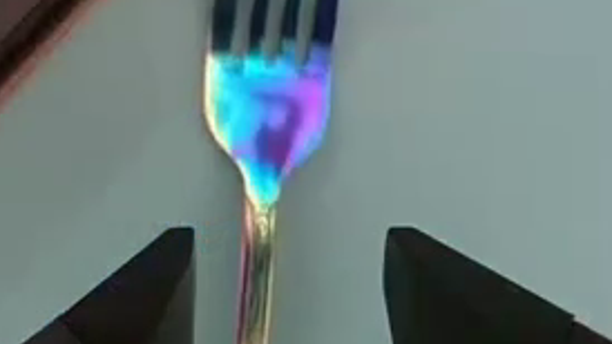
Where along the depth axis is the spot at <329, 182>, counting from the camera, in centimetres?
14.5
Depth order question: does the spot at <599, 313> come after the spot at <48, 318> going away from the camera?
yep
What distance is the spot at <371, 246> from the camera at, in centimetres?
14.6
So how far away from us is the spot at <101, 97> in this picture, in centimetres?
13.6
how about the spot at <383, 103>, is it farther than 11 cm from the camera
yep
What distance separates the spot at <132, 251> from the camera, in centimetres?
13.7
Based on this photo, what's the distance between the spot at <599, 313> and the spot at <371, 246>, in centimetres?
4.9
